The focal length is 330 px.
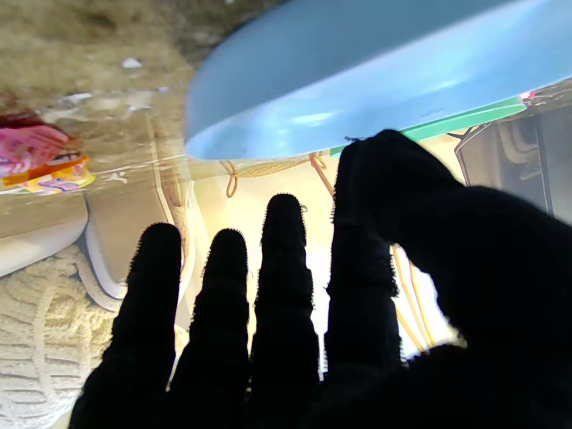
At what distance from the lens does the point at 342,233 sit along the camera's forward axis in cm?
12.2

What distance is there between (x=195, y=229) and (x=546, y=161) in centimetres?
109.6

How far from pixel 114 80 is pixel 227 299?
7.9cm

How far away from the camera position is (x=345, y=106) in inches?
6.26

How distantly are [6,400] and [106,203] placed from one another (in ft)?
0.718

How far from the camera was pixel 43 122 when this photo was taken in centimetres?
10.1

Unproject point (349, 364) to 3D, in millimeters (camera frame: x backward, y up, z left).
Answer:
(-101, -46, -19)

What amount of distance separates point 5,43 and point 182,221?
353 millimetres

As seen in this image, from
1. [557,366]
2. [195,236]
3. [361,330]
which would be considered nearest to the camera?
[557,366]

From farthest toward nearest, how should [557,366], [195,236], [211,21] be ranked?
[195,236]
[211,21]
[557,366]

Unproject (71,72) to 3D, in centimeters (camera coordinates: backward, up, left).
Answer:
(-7.7, 3.6, 5.4)

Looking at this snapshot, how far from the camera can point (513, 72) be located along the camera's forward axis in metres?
0.146

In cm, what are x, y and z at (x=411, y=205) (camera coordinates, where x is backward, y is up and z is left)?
(-7.1, 0.2, -2.6)

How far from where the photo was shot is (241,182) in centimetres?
46.0

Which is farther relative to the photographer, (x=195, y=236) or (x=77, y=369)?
(x=195, y=236)

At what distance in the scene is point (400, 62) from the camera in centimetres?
12.4

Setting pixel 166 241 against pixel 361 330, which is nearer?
pixel 361 330

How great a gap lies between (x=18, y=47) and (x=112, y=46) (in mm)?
18

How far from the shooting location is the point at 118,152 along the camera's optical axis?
0.166 m

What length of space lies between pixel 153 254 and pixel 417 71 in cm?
13.4

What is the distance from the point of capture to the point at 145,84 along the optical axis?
0.308 feet

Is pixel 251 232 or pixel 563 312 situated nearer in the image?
pixel 563 312

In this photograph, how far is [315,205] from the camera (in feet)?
1.662
